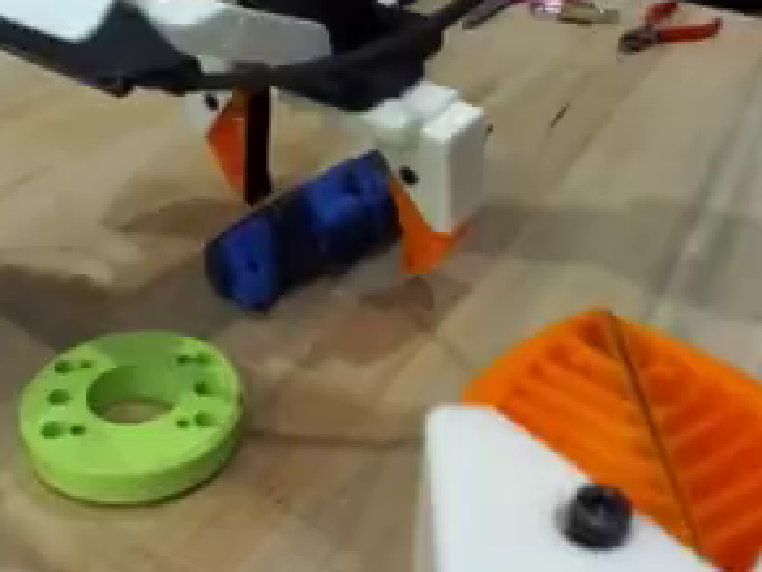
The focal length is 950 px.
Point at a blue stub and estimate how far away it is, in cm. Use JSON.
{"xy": [311, 223], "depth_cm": 47.9}
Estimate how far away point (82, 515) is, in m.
0.357
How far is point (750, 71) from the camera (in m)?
0.794
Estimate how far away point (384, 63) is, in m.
0.409
